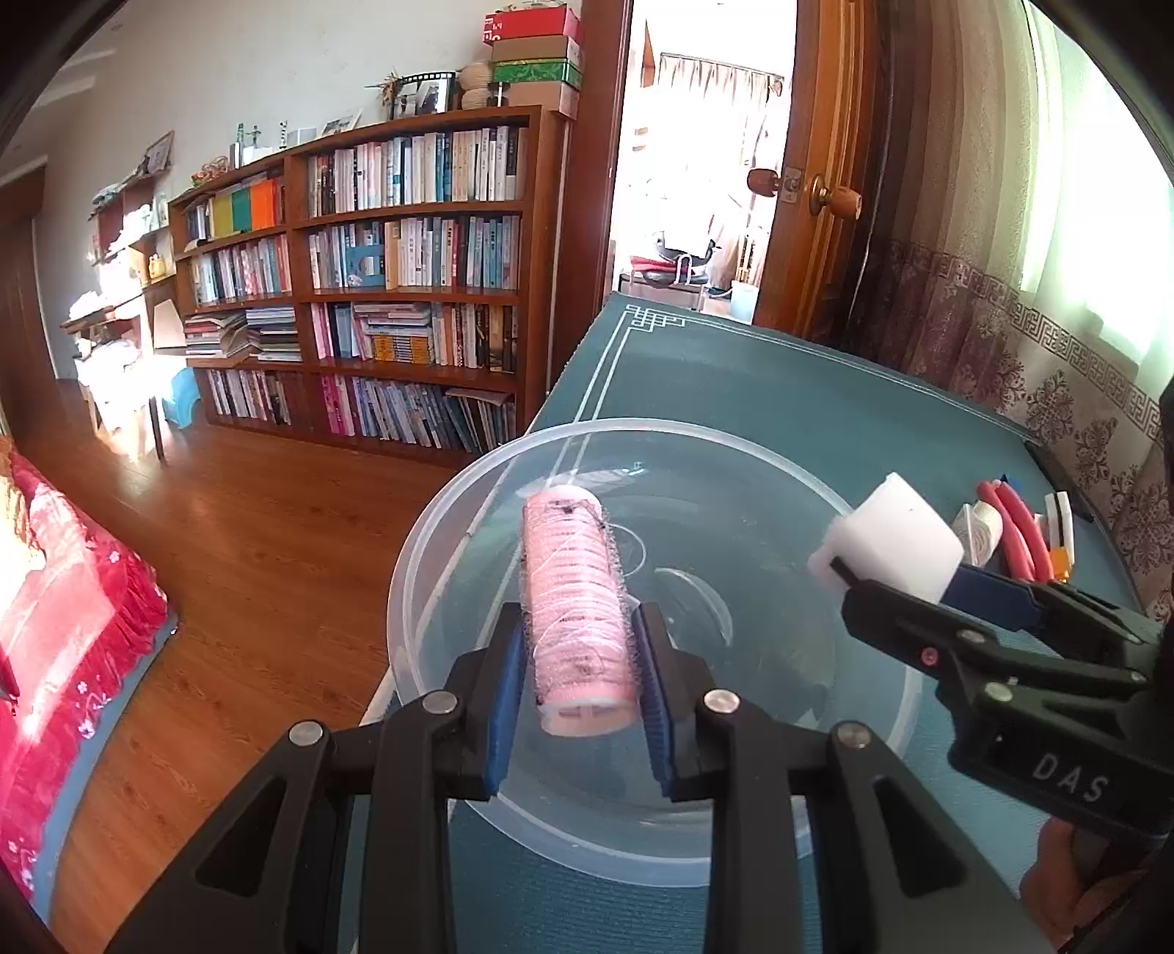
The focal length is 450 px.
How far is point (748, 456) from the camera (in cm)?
24.0
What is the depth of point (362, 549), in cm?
112.2
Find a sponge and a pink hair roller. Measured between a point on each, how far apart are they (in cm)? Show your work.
Sponge: at (891, 535), depth ~ 12.1 cm
Pink hair roller: at (577, 609), depth ~ 10.5 cm
Gap in the image plane ~ 10.3 cm
Depth gap = 12.1 - 10.5 = 1.6 cm
Straight-line distance = sqrt(gap in the image plane**2 + depth gap**2) = sqrt(10.3**2 + 1.6**2) = 10.4 cm
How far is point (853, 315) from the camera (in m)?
0.88
